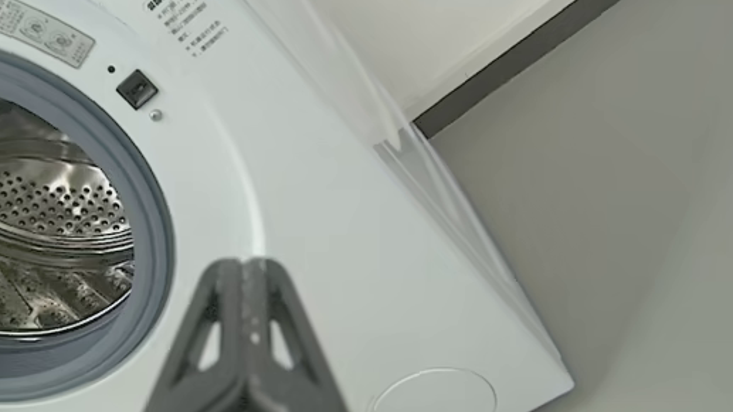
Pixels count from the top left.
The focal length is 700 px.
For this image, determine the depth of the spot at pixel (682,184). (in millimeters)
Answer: 810 millimeters.
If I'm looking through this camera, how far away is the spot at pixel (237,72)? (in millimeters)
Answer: 461 millimeters.
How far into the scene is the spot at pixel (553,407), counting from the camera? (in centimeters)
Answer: 71 centimeters.
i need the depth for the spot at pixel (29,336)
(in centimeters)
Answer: 64 centimeters.
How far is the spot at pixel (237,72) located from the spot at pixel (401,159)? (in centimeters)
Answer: 21 centimeters.
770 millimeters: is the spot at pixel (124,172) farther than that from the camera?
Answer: No.
